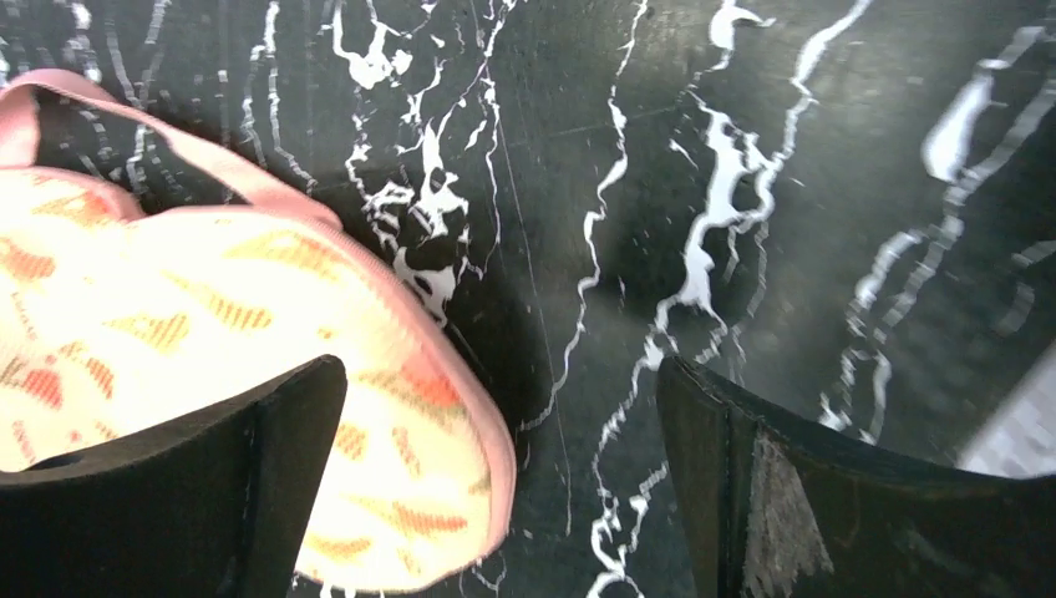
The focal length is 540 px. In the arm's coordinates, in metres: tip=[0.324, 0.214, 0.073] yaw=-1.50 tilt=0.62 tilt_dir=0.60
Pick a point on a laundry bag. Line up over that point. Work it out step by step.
Laundry bag: pixel (169, 305)
Where the gripper would land: (555, 300)
Error right in the image ≈ -0.131 m
Error up in the image ≈ -0.001 m
Image right, in the arm's axes = (cos(yaw), sin(yaw)) = (cos(-1.50), sin(-1.50)) = (0.071, -0.997)
Image up, in the arm's axes = (-sin(yaw), cos(yaw)) = (0.997, 0.071)
Move = error right · image right + error up · image up = -0.131 · (0.071, -0.997) + (-0.001) · (0.997, 0.071) = (-0.010, 0.131) m
Goal = tip + move = (0.324, 0.214) + (-0.010, 0.131) = (0.314, 0.345) m
Distance to move = √((-0.010)² + 0.131²) = 0.131 m
Lined up already (within 0.02 m)? 0.131 ≥ 0.02, so no
